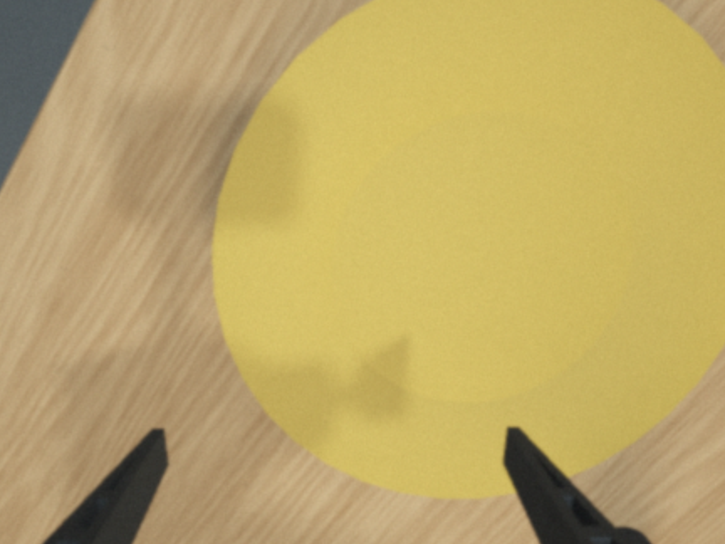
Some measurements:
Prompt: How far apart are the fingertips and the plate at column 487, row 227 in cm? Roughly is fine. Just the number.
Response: 13

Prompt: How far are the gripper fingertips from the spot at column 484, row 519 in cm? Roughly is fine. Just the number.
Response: 19

